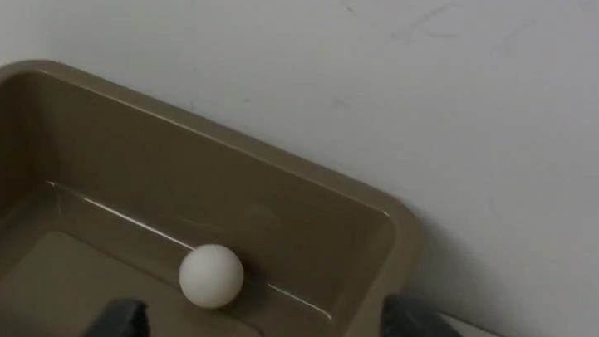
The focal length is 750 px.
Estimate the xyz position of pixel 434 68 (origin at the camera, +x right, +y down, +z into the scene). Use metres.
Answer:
(0.068, -0.051, 0.390)

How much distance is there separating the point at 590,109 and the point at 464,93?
0.192 ft

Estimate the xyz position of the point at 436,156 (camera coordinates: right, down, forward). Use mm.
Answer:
(76, -7, 426)

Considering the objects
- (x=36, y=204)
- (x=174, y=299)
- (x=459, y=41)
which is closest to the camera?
(x=459, y=41)

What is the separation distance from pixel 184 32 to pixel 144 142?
0.083 metres

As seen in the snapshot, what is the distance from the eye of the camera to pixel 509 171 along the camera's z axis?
41.3 centimetres

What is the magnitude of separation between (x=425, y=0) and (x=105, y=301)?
27.0 cm

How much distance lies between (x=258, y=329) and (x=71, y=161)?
0.589 ft

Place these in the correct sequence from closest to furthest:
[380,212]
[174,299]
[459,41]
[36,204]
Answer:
[459,41], [380,212], [174,299], [36,204]

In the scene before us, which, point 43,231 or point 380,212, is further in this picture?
point 43,231

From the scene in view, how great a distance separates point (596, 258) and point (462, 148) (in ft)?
0.311

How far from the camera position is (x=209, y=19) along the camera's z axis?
42.9 cm

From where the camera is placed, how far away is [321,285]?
48.0 cm

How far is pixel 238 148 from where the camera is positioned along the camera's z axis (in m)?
0.453

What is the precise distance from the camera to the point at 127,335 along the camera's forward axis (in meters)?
0.099

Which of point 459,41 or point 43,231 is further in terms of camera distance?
point 43,231

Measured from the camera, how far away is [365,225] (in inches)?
17.26

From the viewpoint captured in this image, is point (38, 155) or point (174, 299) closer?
point (174, 299)

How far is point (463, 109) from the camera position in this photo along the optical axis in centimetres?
39.9

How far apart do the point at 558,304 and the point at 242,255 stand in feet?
0.638

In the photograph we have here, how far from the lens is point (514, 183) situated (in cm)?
41.6

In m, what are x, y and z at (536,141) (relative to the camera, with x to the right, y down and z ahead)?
(0.119, -0.014, 0.393)

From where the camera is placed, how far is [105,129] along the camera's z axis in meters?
0.492
